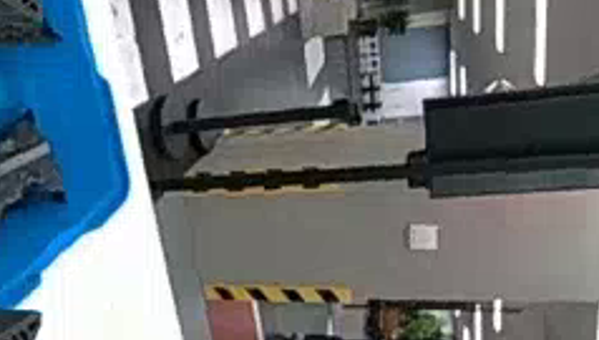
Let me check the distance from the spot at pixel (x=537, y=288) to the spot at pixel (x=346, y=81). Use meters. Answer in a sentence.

The estimated distance from the spot at pixel (x=346, y=81) to the spot at pixel (x=537, y=288) is 8.06 m.

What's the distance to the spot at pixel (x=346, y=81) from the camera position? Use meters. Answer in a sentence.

The spot at pixel (x=346, y=81) appears at a camera distance of 10.41 m.

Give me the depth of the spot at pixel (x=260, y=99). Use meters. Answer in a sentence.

The distance between the lens and the spot at pixel (x=260, y=99) is 4.50 m.

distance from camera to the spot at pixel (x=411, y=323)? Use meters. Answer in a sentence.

The photo places the spot at pixel (x=411, y=323) at a depth of 9.86 m.

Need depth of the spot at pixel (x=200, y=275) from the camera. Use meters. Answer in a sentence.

The estimated depth of the spot at pixel (x=200, y=275) from the camera is 2.91 m.

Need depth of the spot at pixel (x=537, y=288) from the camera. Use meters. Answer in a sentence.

The distance between the lens and the spot at pixel (x=537, y=288) is 2.65 m.

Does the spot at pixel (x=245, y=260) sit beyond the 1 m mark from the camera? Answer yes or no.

Yes.

